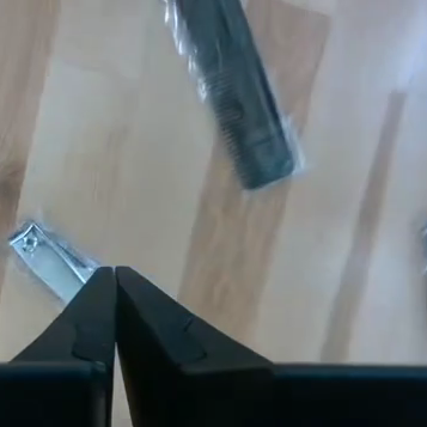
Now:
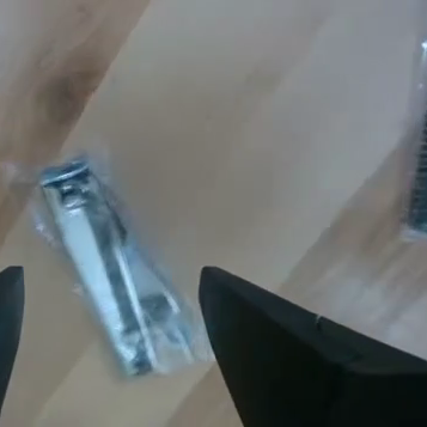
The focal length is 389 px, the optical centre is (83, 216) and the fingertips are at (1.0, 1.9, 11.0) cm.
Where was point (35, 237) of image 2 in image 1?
[19, 279]
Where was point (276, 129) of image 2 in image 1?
[140, 164]
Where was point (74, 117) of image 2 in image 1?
[16, 200]
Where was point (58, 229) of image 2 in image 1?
[29, 268]
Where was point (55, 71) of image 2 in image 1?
out of view
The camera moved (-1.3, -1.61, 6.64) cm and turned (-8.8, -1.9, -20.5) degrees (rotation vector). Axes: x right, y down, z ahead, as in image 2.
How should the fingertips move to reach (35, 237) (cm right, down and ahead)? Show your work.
Match in image 1: (19, 279)
Lens distortion: small
Without the rotation = (19, 279) rotated by (8.8, 1.9, 20.5) degrees = (25, 196)
Parallax in y = 196 - 237 = -41 px
Pixels from centre = 196 - 216 = -20 px
Depth = (focal length * move down - pixels from centre * move ahead) / parallax = (389 * (-1.61) - (-20) * 6.64) / (-41) = (-626.29 - (-132.8)) / (-41) = -493.49 / (-41) = 12.0 cm
Right of the camera = (x - centre x) * depth / focal length = (35 - 83) * 12.0 / 389 = -1.5 cm
Down from the camera = (y - centre y) * depth / focal length = (237 - 216) * 12.0 / 389 = 0.6 cm
Offset = (right, down, depth) - fingertips = (-1.5, 0.6, 12.0) - (1.0, 1.9, 11.0) = (-2.5, -1.3, 1.0) cm
Between the fingers? maybe
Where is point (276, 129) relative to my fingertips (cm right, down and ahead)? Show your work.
Match in image 1: (140, 164)
Lens distortion: small
Without the rotation = (140, 164) rotated by (8.8, 1.9, 20.5) degrees = (181, 129)
Parallax in x = 181 - 276 = -95 px
Pixels from centre = 181 - 83 = 98 px
Depth = (focal length * move right - pixels from centre * move ahead) / parallax = (389 * (-1.3) - 98 * 6.64) / (-95) = (-505.7 - 650.72) / (-95) = -1156.42 / (-95) = 12.2 cm
Right of the camera = (x - centre x) * depth / focal length = (276 - 83) * 12.2 / 389 = 6.1 cm
Down from the camera = (y - centre y) * depth / focal length = (129 - 216) * 12.2 / 389 = -2.7 cm
Offset = (right, down, depth) - fingertips = (6.1, -2.7, 12.2) - (1.0, 1.9, 11.0) = (5.1, -4.6, 1.2) cm
Between the fingers? no
